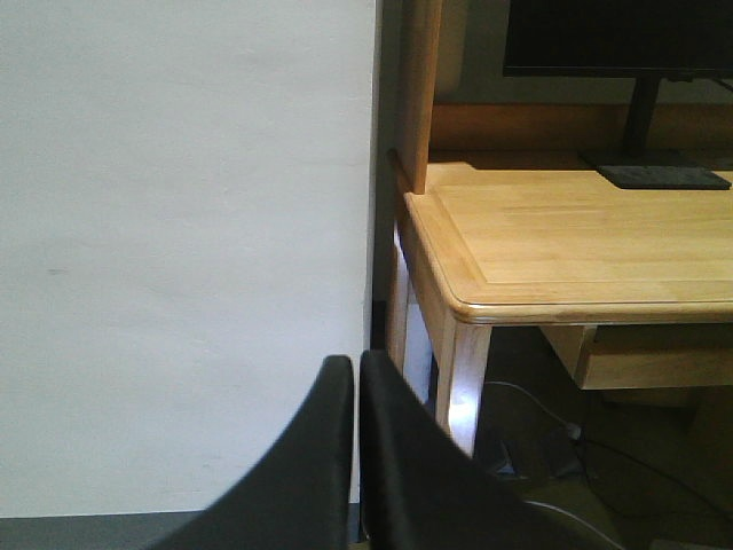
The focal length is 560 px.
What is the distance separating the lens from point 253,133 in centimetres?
74.6

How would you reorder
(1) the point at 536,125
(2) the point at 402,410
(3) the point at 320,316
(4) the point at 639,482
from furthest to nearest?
1. (4) the point at 639,482
2. (1) the point at 536,125
3. (3) the point at 320,316
4. (2) the point at 402,410

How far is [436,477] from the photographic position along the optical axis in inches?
2.88

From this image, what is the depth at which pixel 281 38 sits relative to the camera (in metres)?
0.697

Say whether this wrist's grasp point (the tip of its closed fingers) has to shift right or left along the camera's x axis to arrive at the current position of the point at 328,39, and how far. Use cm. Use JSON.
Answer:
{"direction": "left", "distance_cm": 3.3}

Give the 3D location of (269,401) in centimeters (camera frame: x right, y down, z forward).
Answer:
(-14.0, 25.0, 93.9)

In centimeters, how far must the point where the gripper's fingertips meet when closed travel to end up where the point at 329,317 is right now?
76.2

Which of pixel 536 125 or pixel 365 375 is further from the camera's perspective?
pixel 536 125

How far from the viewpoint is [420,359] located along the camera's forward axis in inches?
37.75

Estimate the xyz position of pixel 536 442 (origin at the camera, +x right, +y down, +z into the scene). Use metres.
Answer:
(0.444, 0.470, 1.394)

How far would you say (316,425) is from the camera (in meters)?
0.087

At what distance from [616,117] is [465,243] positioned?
522 mm

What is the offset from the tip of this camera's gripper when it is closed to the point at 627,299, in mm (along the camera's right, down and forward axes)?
(266, 18, 438)

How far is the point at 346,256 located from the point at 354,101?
224mm

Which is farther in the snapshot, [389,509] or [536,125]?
[536,125]

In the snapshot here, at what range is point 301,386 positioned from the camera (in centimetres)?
93.0

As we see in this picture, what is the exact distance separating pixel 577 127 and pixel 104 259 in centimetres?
80.4

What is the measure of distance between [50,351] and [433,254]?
2.013 ft

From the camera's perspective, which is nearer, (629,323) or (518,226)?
(629,323)

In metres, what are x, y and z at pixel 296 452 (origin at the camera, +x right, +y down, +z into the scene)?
(-0.008, 0.028, 0.080)

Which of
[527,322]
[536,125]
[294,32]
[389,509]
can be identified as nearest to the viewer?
[389,509]

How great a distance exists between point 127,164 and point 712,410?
1392 millimetres

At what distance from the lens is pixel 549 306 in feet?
1.801

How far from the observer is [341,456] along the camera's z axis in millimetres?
79

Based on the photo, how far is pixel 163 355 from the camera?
88.5 centimetres

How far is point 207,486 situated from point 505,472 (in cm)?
67.7

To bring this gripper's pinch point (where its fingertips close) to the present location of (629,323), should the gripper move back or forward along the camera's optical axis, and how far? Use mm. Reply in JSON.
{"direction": "forward", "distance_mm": 440}
